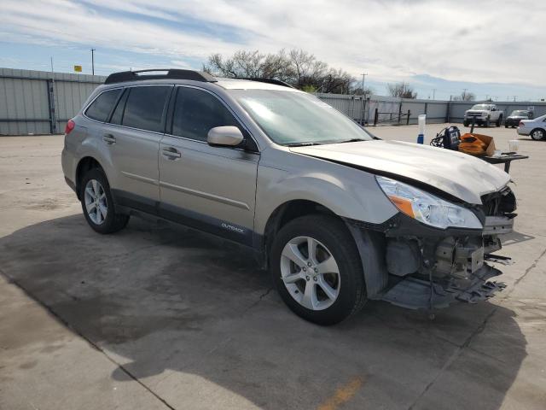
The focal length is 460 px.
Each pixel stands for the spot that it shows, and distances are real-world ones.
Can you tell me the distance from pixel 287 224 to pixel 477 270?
1.35 m

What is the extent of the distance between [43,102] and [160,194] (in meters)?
18.4

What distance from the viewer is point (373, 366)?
290 centimetres

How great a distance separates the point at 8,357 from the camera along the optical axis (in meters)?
2.91

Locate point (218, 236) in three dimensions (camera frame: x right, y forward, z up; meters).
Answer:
(-0.48, 4.04, -0.27)

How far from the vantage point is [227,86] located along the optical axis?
415cm

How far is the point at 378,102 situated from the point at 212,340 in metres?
37.5

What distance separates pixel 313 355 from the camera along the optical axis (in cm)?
300

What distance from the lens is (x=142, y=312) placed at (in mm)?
3553

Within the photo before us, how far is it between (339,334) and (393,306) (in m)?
0.75

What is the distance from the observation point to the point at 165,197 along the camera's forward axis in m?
4.45

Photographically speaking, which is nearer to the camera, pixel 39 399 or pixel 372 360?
pixel 39 399

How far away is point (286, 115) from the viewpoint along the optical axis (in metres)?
4.08

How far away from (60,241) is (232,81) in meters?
2.68

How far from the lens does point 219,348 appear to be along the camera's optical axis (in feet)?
10.0

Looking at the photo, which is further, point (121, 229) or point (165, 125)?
point (121, 229)

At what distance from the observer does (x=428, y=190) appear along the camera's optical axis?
295 centimetres

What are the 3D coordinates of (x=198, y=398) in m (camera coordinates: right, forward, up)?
(-0.41, 2.56, -1.07)

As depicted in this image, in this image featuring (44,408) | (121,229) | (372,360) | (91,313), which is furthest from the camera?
(121,229)

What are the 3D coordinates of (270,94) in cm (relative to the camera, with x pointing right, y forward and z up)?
(-3, 435, 104)

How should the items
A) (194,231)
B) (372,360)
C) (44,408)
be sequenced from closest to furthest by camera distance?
(44,408), (372,360), (194,231)

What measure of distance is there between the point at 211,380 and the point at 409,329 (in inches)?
60.8
